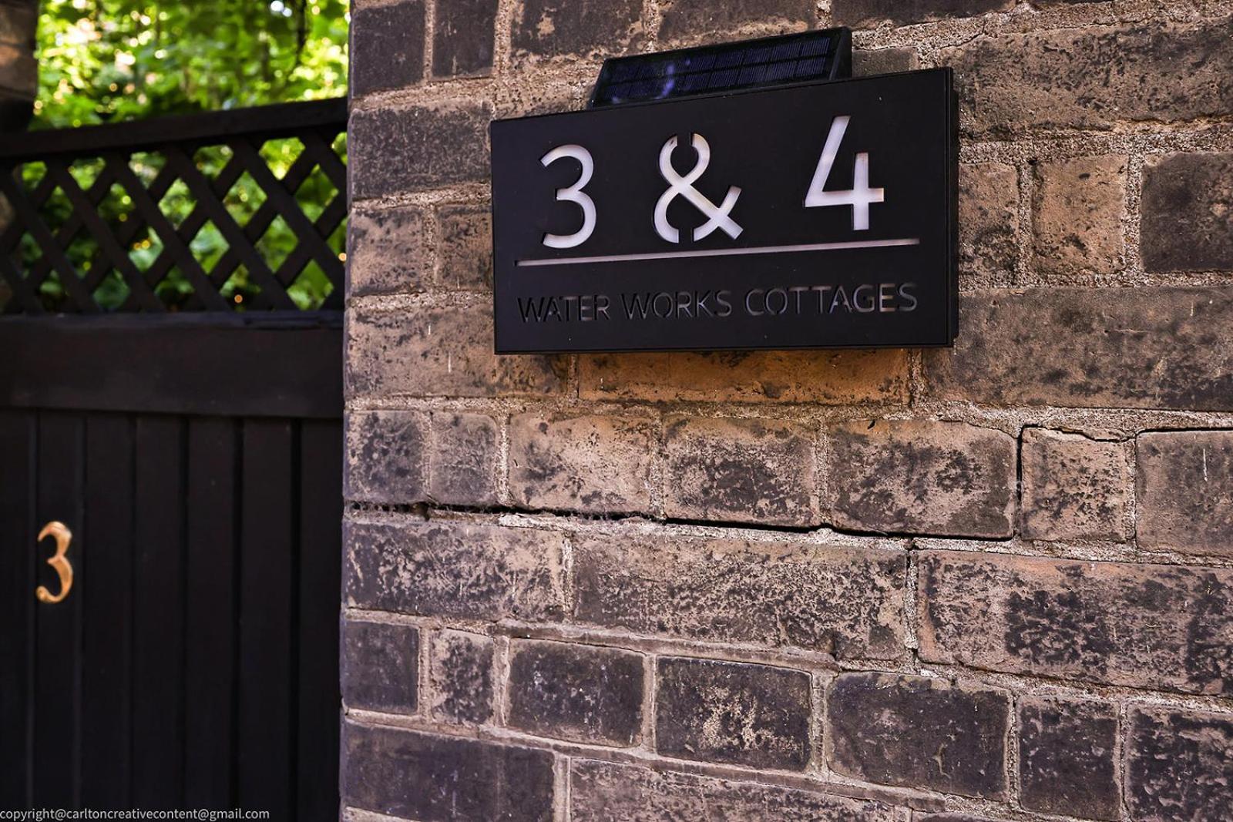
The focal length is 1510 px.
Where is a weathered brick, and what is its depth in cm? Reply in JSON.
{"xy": [745, 591], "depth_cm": 99.6}
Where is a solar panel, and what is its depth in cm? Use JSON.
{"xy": [725, 67], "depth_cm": 98.2}
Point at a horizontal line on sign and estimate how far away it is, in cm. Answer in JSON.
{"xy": [725, 252], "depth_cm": 94.9}
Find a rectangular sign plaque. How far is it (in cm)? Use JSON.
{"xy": [733, 219], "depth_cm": 94.8}
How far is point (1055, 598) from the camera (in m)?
0.92
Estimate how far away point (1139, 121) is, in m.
0.90
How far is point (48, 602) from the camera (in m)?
1.44
